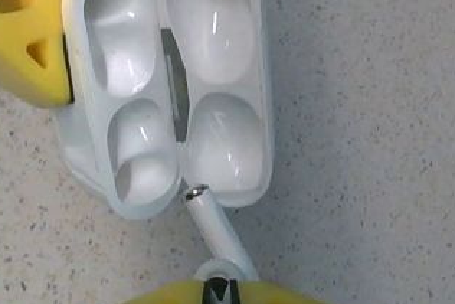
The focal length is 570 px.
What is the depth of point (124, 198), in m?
0.127
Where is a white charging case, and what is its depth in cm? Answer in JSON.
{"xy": [121, 143], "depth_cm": 12.4}
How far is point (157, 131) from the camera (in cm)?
12.7
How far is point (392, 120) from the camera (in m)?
0.482
